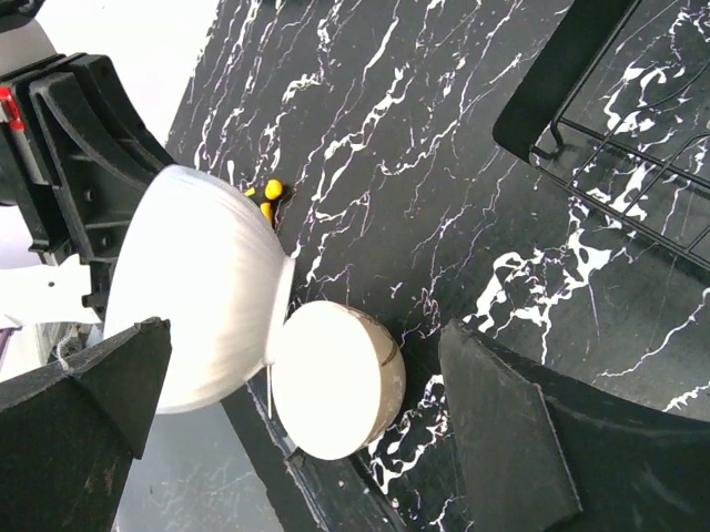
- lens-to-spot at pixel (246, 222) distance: 20 cm
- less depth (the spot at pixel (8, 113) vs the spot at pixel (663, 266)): the spot at pixel (8, 113)
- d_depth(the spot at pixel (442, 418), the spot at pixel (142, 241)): 18 cm
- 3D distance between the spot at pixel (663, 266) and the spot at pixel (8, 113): 34 cm
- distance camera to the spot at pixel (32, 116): 21 cm
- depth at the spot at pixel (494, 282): 34 cm
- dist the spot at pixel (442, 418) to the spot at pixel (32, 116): 32 cm
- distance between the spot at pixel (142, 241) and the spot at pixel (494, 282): 24 cm
